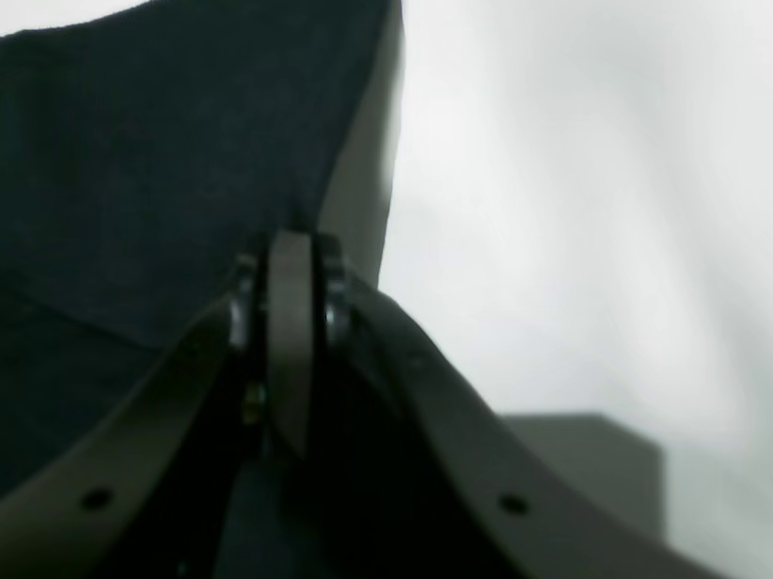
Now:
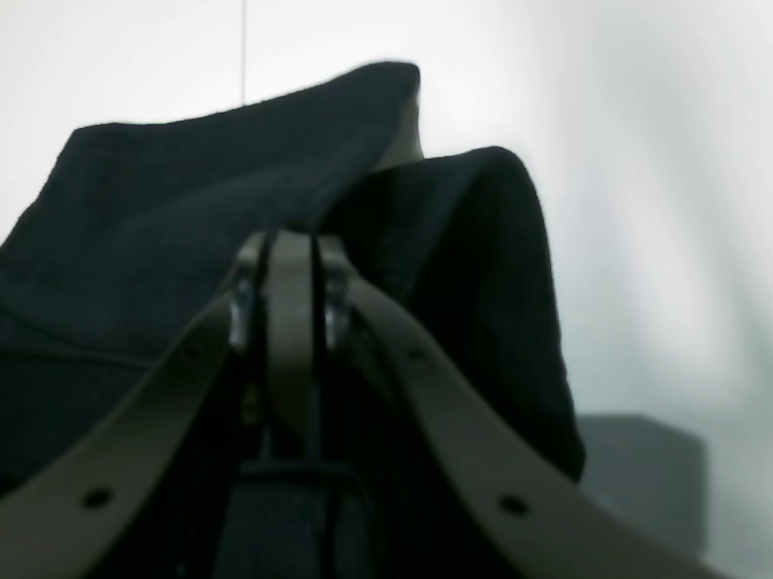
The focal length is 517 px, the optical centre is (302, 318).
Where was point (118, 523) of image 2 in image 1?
on the gripper
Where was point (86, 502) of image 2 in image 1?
on the gripper
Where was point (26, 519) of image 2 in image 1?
on the gripper
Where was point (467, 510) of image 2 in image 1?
on the gripper
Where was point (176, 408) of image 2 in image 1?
on the gripper
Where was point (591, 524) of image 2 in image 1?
on the gripper
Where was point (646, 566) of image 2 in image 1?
on the gripper
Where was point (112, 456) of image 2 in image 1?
on the gripper
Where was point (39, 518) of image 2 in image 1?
on the gripper
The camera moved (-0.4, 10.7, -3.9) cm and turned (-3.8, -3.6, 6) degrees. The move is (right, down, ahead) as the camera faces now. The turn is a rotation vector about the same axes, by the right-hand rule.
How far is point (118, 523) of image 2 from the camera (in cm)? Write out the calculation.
In image 1: it moves with the camera, so can't triangulate
Estimated depth ≈ 5.4 cm
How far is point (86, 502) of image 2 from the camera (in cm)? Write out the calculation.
In image 1: it moves with the camera, so can't triangulate
Estimated depth ≈ 5.8 cm
